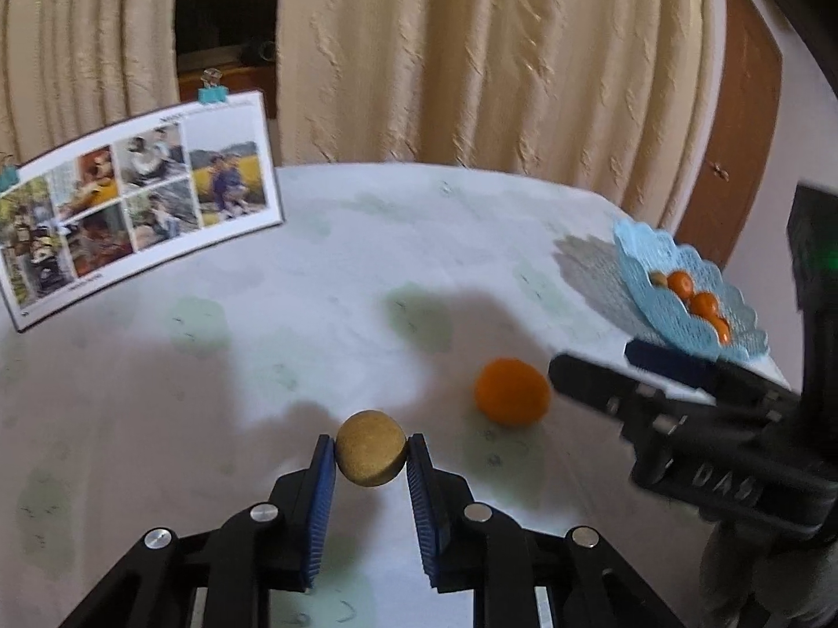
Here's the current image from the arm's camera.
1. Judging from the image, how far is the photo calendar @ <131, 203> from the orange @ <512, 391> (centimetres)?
32.7
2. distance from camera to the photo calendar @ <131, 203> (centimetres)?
23.9
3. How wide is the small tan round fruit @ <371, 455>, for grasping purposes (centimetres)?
2.3
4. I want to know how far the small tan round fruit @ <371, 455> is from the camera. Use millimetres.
110
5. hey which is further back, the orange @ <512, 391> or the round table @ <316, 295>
round table
